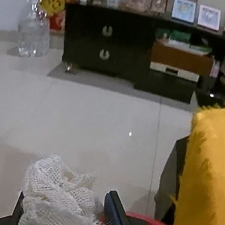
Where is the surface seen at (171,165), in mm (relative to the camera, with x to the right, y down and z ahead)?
(166, 142, 679)

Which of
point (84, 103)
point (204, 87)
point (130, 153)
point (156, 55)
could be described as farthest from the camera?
point (204, 87)

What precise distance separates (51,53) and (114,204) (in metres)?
1.726

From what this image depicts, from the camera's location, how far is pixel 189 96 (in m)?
1.387

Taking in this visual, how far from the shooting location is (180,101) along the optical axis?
4.611 ft

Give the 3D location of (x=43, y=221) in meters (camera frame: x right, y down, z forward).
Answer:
(-0.023, 0.038, 0.080)

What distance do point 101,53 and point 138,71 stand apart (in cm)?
22.5

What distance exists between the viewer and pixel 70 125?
104.5 centimetres

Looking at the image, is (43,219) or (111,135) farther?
(111,135)

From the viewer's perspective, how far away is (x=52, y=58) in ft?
5.372

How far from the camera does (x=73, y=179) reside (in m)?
0.106

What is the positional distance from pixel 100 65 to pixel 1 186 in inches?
34.72

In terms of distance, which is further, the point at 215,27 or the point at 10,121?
the point at 215,27

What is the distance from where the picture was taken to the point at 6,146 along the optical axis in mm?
877

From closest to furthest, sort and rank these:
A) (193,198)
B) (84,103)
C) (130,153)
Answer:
(193,198), (130,153), (84,103)

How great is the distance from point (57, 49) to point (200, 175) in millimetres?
1606

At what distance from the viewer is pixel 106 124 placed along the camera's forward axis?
109.0cm

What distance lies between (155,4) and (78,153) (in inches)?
34.71

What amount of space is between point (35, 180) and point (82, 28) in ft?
4.266

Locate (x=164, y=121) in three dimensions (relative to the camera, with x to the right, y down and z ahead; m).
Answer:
(0.251, 0.037, 1.193)

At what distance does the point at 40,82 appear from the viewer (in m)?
1.332

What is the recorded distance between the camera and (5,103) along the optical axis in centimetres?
112.3

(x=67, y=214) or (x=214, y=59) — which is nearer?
(x=67, y=214)
